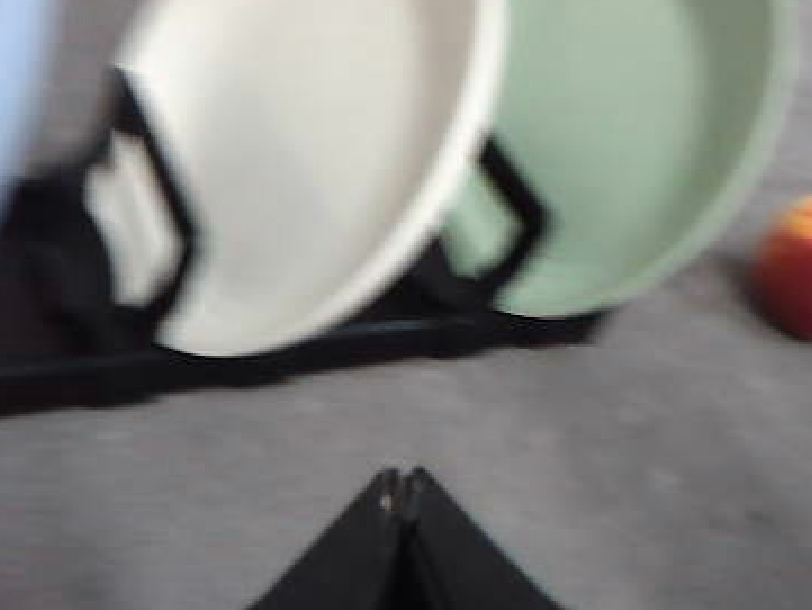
**Locate a rack with one point. It may not be in the frame, in which case answer 'can't see it'.**
x=5, y=374

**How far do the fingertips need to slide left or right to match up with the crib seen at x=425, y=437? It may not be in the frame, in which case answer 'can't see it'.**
can't see it

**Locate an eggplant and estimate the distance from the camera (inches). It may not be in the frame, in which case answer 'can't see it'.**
can't see it

